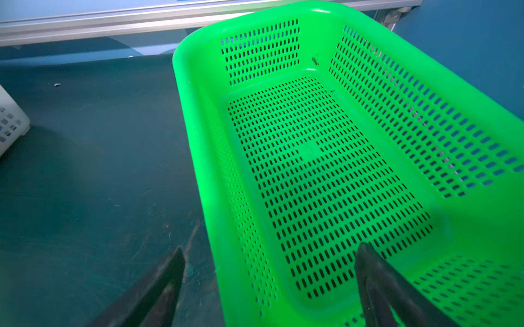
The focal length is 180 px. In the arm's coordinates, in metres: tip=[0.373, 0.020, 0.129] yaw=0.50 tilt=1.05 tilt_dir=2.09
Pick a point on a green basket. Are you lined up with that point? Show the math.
Green basket: pixel (348, 145)
Going straight down, the gripper lands at: (265, 267)
Error right in the picture ≈ 0.119 m
Error up in the picture ≈ 0.136 m
Picture right, in the arm's axes = (cos(yaw), sin(yaw)) = (cos(0.50), sin(0.50)) = (0.878, 0.479)
Picture up, in the arm's axes = (-sin(yaw), cos(yaw)) = (-0.479, 0.878)
Move = error right * picture right + error up * picture up = 0.119 * (0.878, 0.479) + 0.136 * (-0.479, 0.878) = (0.039, 0.176) m
Target = tip + move = (0.373, 0.020) + (0.039, 0.176) = (0.412, 0.196) m
Distance to move = sqrt(0.039^2 + 0.176^2) = 0.180 m
Lined up (within 0.02 m)? 0.180 >= 0.02, so no
